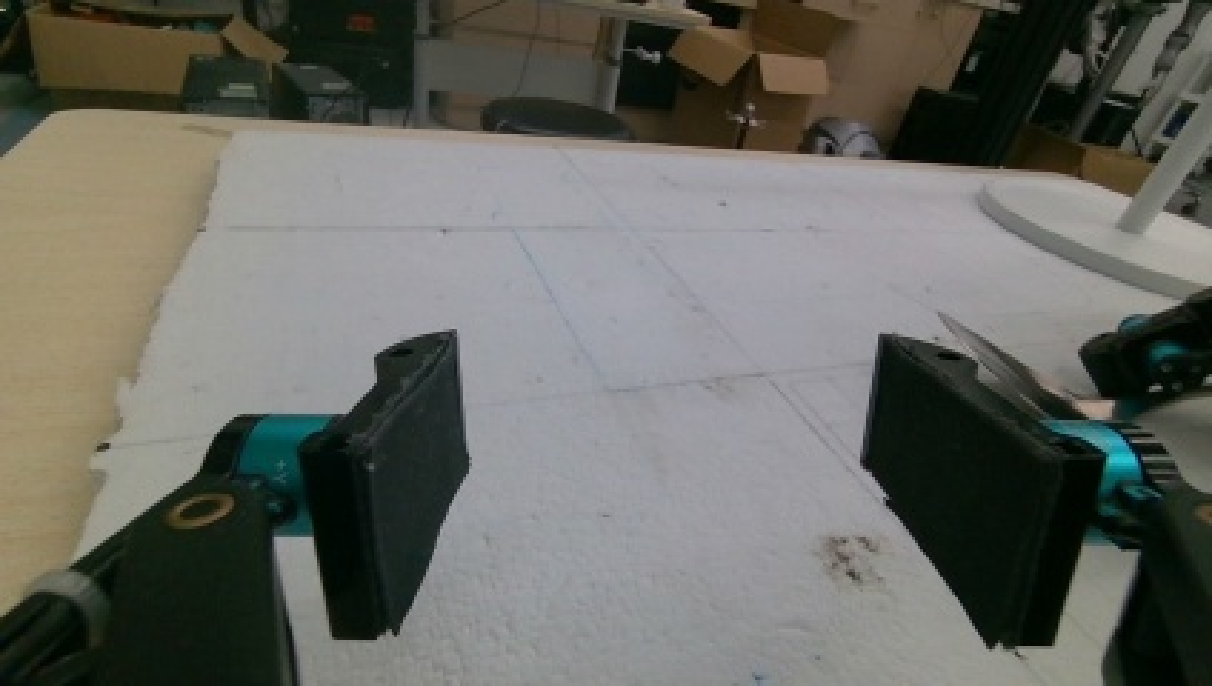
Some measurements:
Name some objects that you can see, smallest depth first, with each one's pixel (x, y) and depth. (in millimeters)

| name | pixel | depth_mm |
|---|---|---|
| white foam board | [667, 355] | 237 |
| white round stand | [1076, 221] | 461 |
| black stool | [515, 115] | 1245 |
| cardboard box | [78, 61] | 1886 |
| cardboard box | [776, 64] | 2106 |
| cardboard box | [1036, 147] | 2447 |

